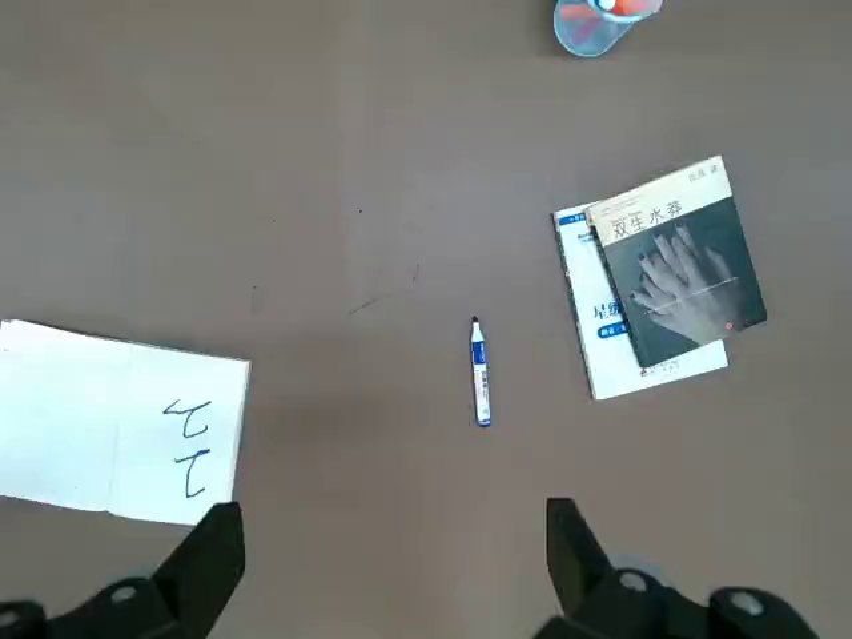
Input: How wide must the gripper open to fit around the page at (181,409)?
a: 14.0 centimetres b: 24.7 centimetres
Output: a: 14.0 centimetres
